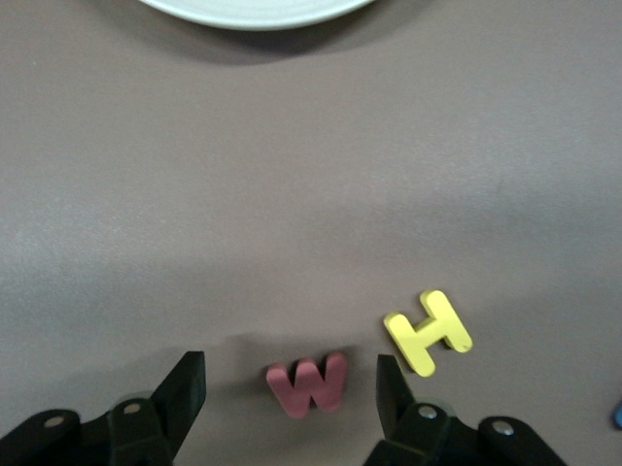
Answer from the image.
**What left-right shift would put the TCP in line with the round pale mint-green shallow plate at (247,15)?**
Left by 1.7 centimetres

